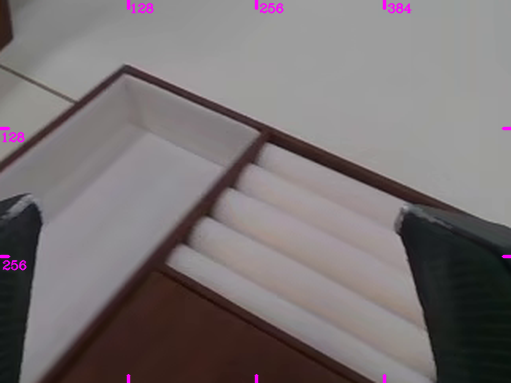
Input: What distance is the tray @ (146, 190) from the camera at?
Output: 229 mm or so.
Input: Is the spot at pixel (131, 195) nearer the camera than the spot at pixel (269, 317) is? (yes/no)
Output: no
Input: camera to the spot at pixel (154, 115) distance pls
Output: 242 mm from the camera.
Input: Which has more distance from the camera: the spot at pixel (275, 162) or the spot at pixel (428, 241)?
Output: The spot at pixel (275, 162) is more distant.
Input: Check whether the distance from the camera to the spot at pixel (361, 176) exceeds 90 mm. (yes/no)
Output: yes
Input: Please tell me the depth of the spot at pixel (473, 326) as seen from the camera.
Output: The camera is 84 mm from the spot at pixel (473, 326).
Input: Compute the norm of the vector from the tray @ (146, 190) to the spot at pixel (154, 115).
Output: 32 mm
